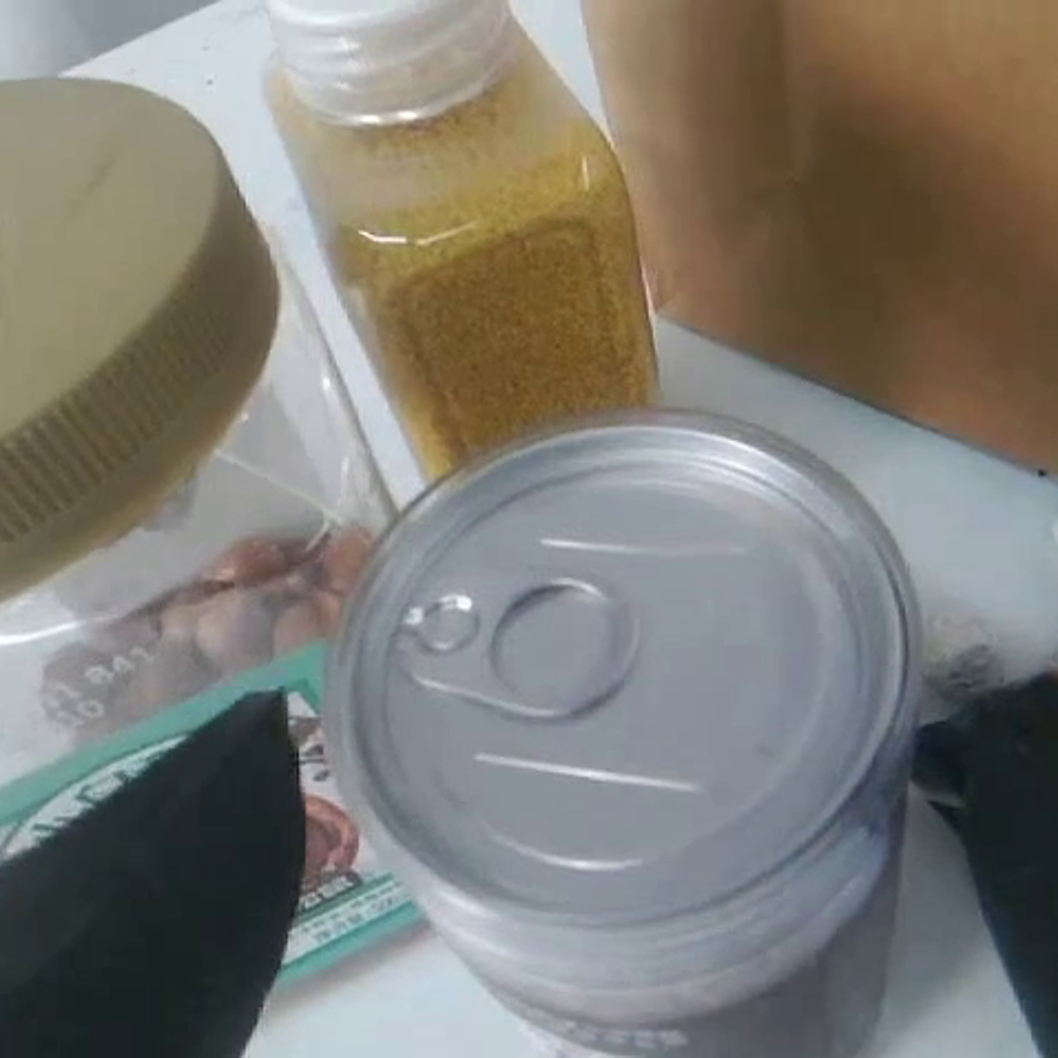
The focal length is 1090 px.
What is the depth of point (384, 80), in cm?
18.3
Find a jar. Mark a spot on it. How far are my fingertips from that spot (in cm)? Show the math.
Where the fingertips would meet: pixel (637, 769), depth ≈ 12.0 cm
Jar: pixel (463, 189), depth ≈ 18.6 cm
Forward = object depth - fingertip depth = 18.6 - 12.0 = 6.6 cm
Right of the fingertips ≈ -2.9 cm
Down from the fingertips ≈ -8.1 cm
Distance = sqrt(forward^2 + right^2 + down^2) = sqrt(6.6^2 + (-2.9)^2 + (-8.1)^2) = 10.8 cm
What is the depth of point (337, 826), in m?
0.18
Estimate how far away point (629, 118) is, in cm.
29.4
